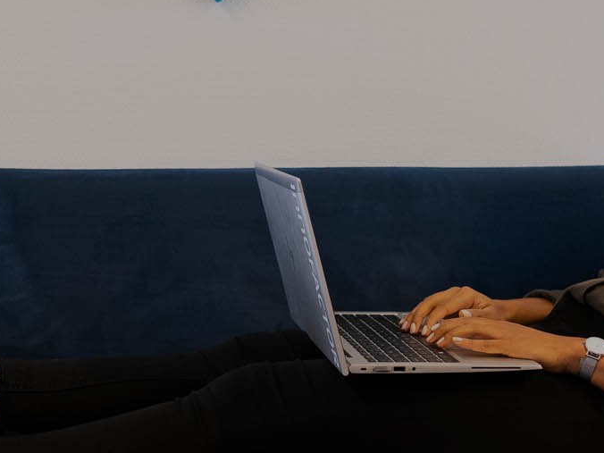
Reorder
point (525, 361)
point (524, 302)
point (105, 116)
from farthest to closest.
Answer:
point (105, 116) > point (524, 302) > point (525, 361)

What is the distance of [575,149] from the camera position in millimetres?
2483

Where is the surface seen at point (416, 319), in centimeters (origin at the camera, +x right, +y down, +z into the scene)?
(18, 15, 180)

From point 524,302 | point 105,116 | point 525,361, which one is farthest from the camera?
point 105,116

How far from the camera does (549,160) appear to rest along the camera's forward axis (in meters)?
2.48

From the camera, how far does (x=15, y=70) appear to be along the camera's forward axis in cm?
220

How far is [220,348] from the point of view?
179 cm

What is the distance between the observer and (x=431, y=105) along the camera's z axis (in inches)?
94.8

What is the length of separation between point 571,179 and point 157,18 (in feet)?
2.81

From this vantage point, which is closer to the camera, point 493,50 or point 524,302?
point 524,302

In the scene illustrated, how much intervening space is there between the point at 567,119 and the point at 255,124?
0.68 metres

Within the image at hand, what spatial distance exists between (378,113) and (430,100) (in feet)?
0.37

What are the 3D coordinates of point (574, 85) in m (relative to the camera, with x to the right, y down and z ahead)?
(0.58, -0.30, 2.46)

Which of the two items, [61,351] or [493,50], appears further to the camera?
[493,50]

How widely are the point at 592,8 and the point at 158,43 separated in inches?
36.4

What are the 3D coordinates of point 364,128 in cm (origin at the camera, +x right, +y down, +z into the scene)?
(13, -20, 239)

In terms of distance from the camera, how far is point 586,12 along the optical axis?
244 cm

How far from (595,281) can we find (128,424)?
749mm

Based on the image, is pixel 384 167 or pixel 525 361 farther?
pixel 384 167

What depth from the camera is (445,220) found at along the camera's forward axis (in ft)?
6.90

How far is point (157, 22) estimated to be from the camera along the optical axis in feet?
7.39

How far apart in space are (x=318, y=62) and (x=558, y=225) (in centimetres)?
59

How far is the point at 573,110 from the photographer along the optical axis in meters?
2.46
